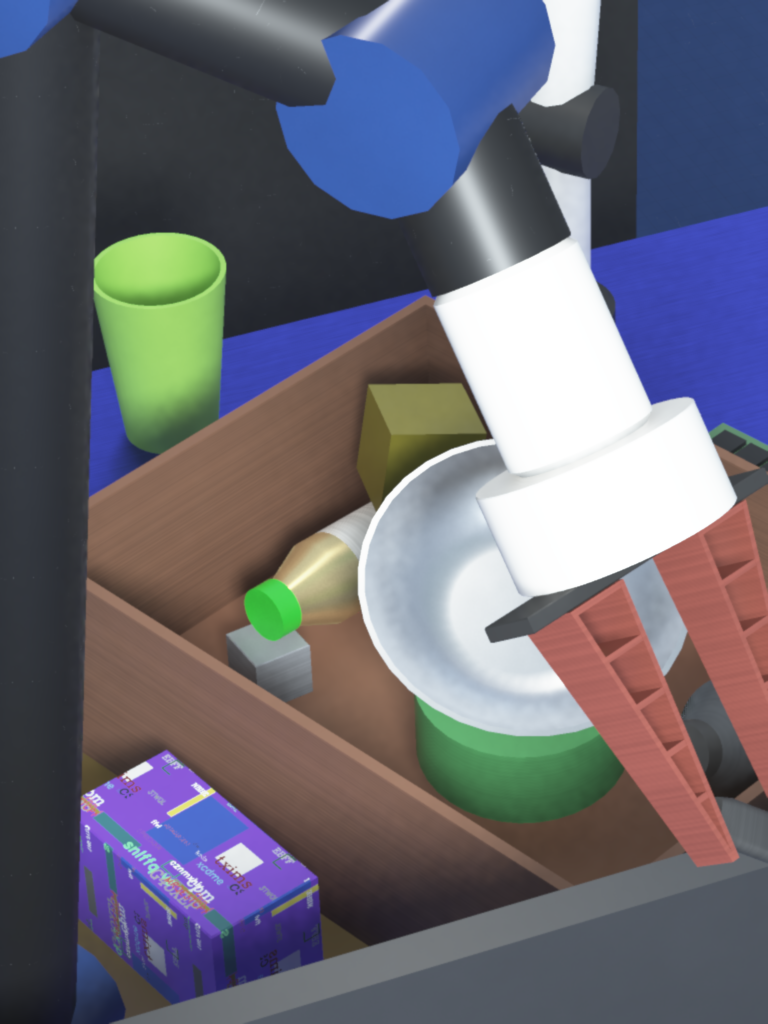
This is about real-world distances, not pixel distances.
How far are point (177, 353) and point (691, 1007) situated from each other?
665 mm

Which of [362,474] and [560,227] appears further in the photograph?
[362,474]

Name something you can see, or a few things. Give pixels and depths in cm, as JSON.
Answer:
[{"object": "cup", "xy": [163, 334], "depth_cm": 193.9}]

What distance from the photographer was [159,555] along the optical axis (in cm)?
182.2

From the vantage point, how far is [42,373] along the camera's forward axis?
3.968 feet

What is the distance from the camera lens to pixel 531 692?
169.1cm

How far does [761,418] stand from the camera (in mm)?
2007

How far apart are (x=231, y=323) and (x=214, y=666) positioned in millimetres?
799

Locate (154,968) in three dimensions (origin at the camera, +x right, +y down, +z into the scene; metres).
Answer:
(-0.110, 0.219, 1.644)

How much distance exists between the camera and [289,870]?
1609 mm

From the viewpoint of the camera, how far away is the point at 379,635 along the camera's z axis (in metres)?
1.673

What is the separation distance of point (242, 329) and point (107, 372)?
37.5 cm

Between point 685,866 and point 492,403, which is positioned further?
point 685,866

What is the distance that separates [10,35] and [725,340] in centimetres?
102.9

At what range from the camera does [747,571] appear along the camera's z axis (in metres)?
1.205

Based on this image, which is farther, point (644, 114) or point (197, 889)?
point (644, 114)

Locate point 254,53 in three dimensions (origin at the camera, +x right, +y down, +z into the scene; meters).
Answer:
(-0.042, -0.150, 1.122)

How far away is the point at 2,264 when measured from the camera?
117.5 centimetres
